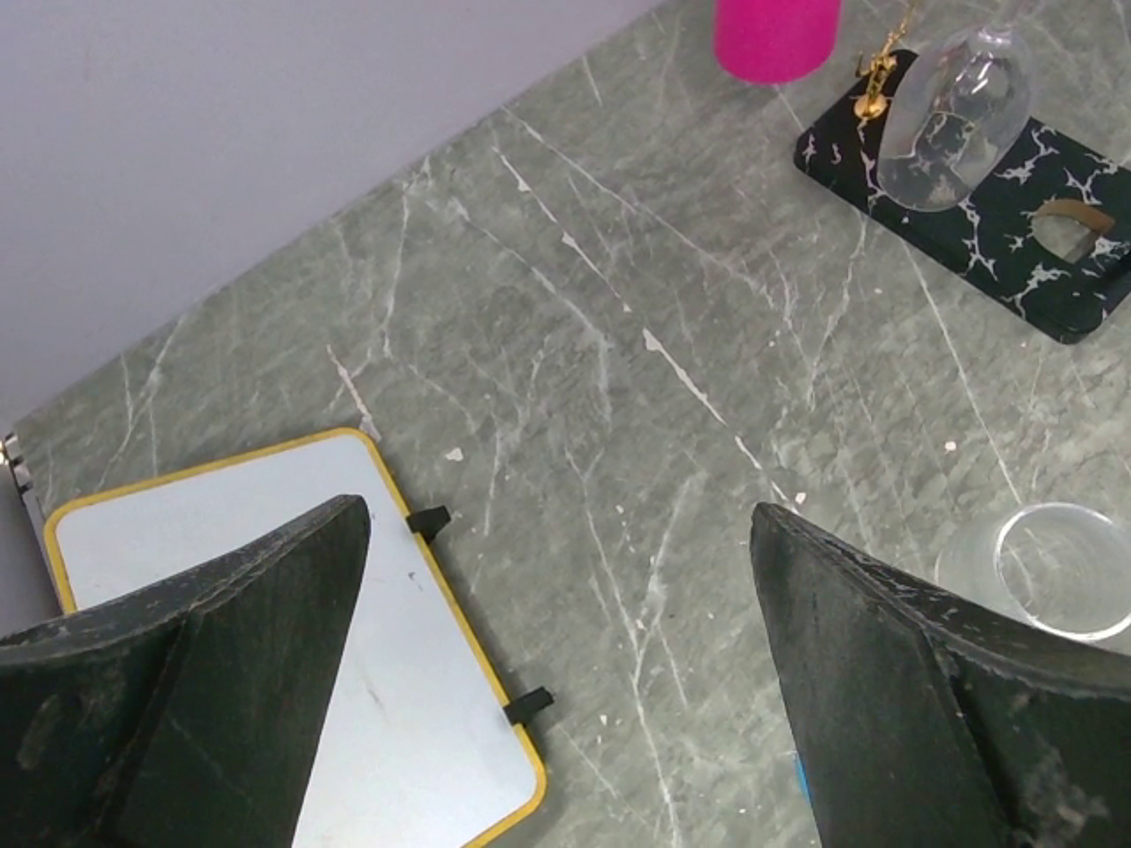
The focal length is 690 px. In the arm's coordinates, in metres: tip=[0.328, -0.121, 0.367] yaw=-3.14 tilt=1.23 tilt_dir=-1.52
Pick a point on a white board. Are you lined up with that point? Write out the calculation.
White board: pixel (421, 764)
Going straight down, the gripper lands at: (644, 632)
Gap right in the image ≈ -0.133 m
Gap up in the image ≈ -0.080 m
Image right, in the arm's axes = (cos(yaw), sin(yaw)) = (cos(-3.14), sin(-3.14)) = (-1.000, -0.002)
Image up, in the arm's axes = (-sin(yaw), cos(yaw)) = (0.002, -1.000)
Move = gap right · image right + gap up · image up = -0.133 · (-1.000, -0.002) + (-0.080) · (0.002, -1.000) = (0.133, 0.080) m
Goal = tip + move = (0.328, -0.121) + (0.133, 0.080) = (0.461, -0.041) m
Distance to move = √(0.133² + 0.080²) = 0.155 m
Lined up (within 0.02 m)? 0.155 ≥ 0.02, so no
